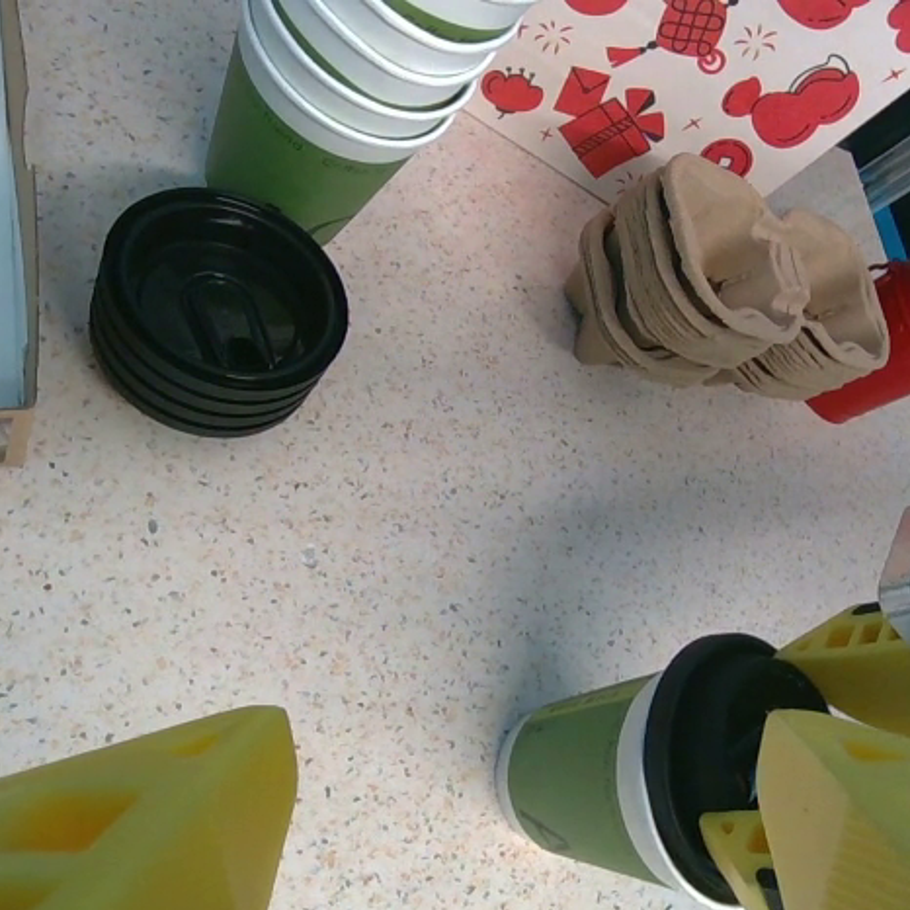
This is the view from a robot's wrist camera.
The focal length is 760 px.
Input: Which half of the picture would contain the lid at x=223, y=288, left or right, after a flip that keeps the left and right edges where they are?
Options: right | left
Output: left
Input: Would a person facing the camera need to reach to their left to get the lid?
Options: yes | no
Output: no
